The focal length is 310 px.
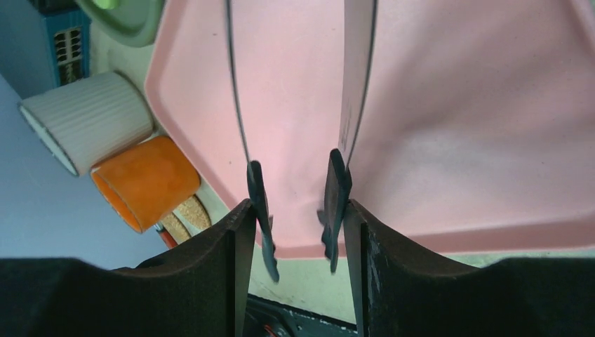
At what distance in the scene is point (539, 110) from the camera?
11.5 cm

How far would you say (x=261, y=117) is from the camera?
225 millimetres

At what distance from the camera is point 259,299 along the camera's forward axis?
0.50m

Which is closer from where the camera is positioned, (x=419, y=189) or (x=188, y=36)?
(x=419, y=189)

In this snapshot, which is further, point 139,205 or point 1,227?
point 1,227

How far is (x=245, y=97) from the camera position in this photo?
0.22m

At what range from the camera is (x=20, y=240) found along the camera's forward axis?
1.951 ft

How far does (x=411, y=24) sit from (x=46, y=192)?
0.77 m

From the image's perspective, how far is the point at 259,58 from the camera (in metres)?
0.19

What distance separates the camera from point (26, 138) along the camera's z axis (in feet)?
2.04

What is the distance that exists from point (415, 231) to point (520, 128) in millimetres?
91

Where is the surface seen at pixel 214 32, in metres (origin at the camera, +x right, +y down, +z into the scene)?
(-0.060, -0.095, 0.204)

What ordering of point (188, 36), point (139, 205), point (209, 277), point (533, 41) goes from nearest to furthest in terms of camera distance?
point (209, 277) < point (533, 41) < point (188, 36) < point (139, 205)

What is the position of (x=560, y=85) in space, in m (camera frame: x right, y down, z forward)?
(0.091, -0.031, 0.107)

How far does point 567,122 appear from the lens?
0.11 metres

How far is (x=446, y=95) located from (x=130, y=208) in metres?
0.30

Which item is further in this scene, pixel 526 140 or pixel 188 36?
pixel 188 36

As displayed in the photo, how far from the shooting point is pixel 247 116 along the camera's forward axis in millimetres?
235

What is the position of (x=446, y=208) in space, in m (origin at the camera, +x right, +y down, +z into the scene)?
(0.079, 0.019, 0.168)

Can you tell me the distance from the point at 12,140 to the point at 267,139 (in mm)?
675

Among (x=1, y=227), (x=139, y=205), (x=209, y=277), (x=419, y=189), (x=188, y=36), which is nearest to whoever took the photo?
(x=209, y=277)

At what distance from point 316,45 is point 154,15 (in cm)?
13.5

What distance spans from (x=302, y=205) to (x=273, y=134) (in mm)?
67
